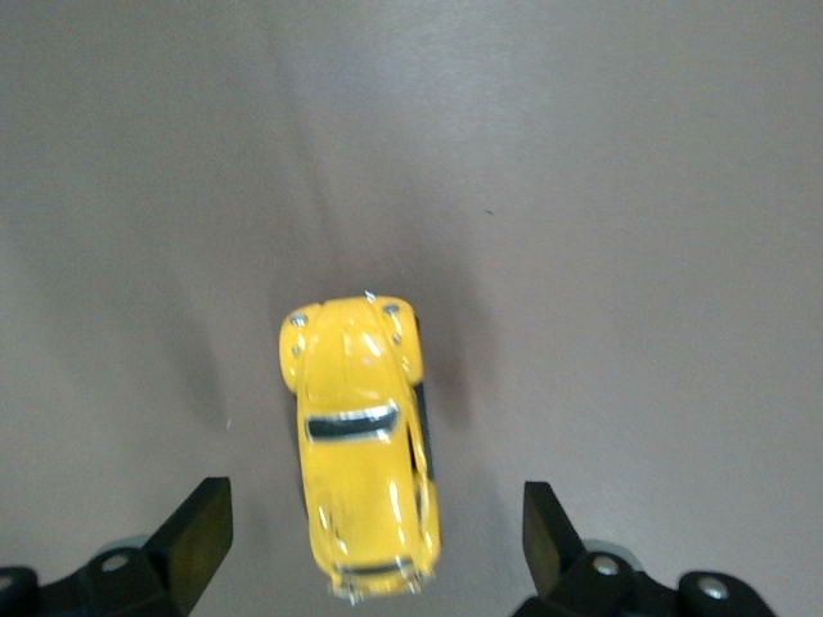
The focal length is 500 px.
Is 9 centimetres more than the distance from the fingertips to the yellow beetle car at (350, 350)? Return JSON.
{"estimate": true}
